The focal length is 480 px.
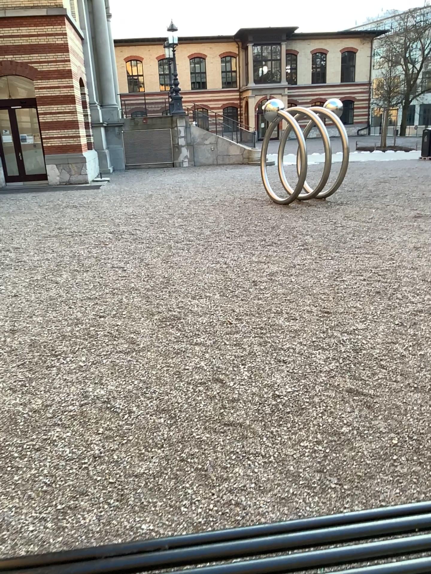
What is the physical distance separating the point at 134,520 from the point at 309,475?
2.76 feet

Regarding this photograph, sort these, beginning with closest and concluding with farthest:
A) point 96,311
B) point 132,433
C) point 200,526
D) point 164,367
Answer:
point 200,526
point 132,433
point 164,367
point 96,311

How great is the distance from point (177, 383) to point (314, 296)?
202cm

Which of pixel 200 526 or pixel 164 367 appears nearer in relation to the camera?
pixel 200 526

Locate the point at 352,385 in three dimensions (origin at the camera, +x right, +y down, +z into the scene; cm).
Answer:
(89, 68, 308)

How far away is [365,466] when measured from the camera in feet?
7.66

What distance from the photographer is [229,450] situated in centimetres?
250

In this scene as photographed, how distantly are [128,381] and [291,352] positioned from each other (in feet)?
4.02

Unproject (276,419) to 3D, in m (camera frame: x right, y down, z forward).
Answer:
(0.36, 0.80, 2.75)

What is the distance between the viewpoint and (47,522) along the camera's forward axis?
2070 mm

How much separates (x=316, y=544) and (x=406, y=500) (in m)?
0.93

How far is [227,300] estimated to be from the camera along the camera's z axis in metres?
4.68

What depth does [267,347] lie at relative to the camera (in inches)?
144

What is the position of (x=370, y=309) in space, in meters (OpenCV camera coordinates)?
(1.41, 0.26, 4.30)

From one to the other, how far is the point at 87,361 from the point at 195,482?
157 centimetres

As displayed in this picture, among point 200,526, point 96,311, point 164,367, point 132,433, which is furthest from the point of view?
point 96,311

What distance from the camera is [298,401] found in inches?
115

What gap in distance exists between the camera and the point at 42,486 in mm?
2287

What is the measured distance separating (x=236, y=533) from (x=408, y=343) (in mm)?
2688

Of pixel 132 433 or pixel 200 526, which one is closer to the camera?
pixel 200 526

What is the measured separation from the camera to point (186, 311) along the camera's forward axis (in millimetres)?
4434

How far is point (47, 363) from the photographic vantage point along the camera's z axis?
3537 mm
